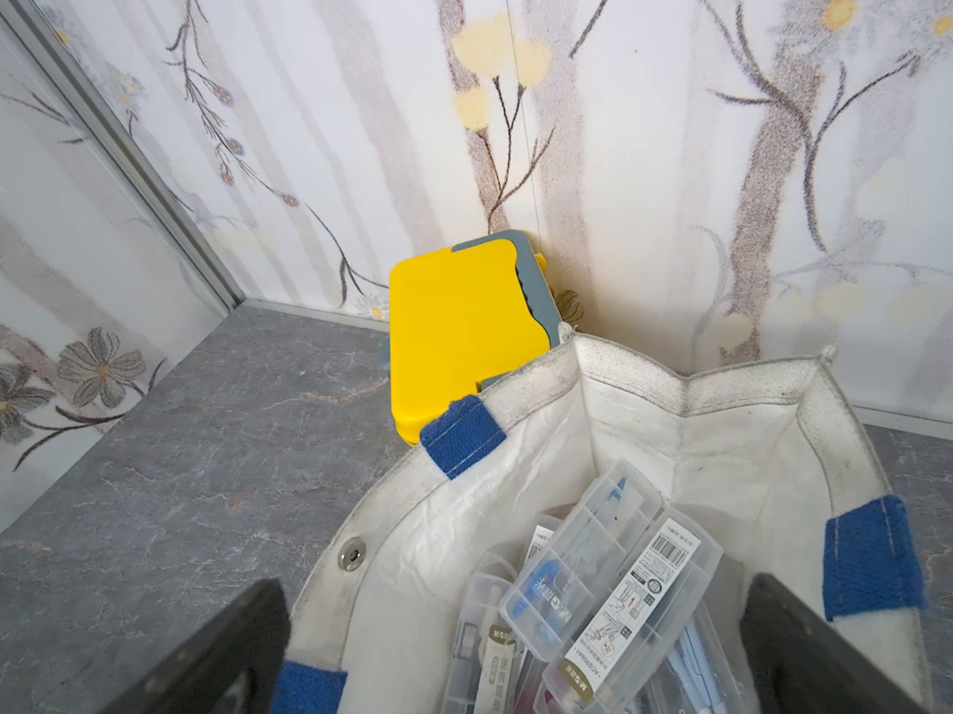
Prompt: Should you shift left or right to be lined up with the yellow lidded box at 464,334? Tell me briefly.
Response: Left for the yellow lidded box at 464,334.

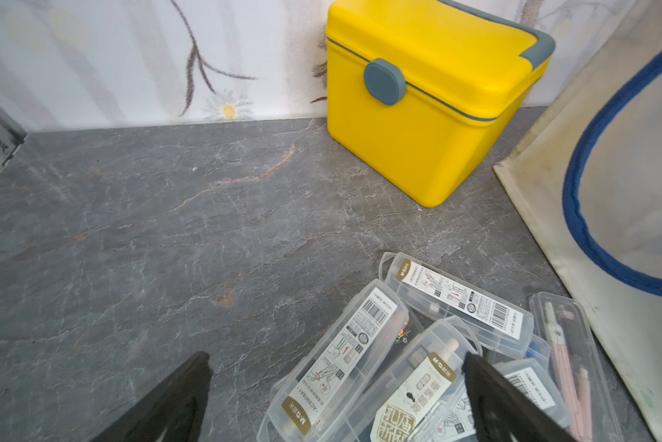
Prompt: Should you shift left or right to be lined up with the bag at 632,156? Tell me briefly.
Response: Right for the bag at 632,156.

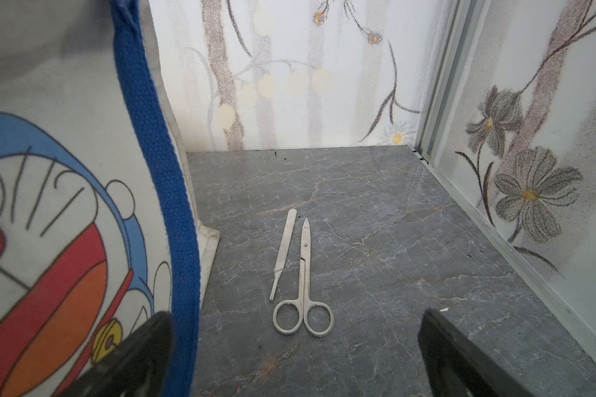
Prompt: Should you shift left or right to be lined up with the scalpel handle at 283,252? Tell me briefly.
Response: Left for the scalpel handle at 283,252.

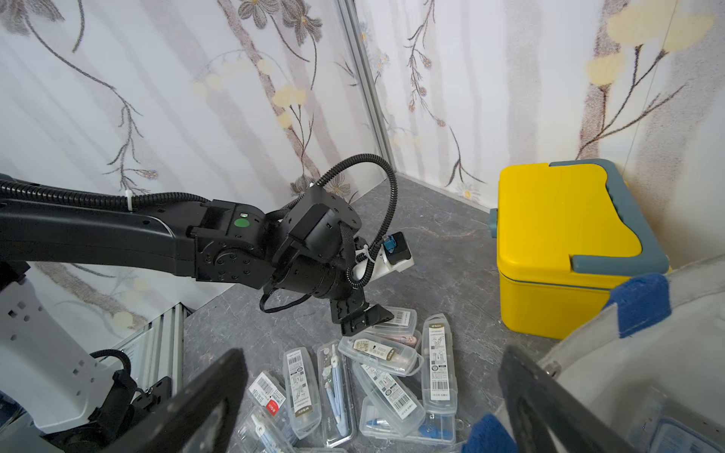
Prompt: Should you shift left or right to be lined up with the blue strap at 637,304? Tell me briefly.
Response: Right for the blue strap at 637,304.

